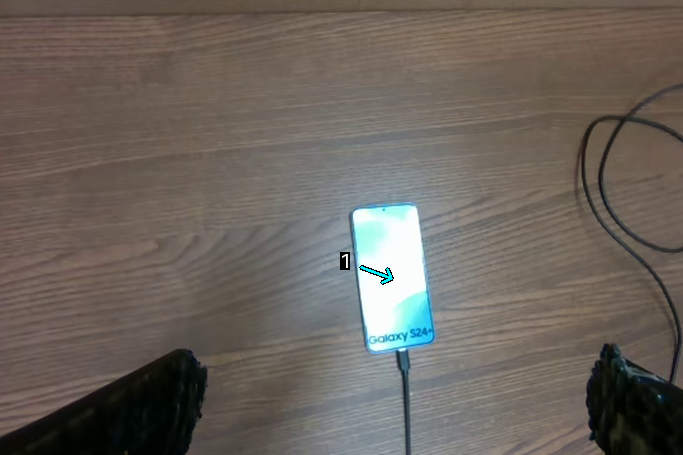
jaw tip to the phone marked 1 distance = 0.359 meters.
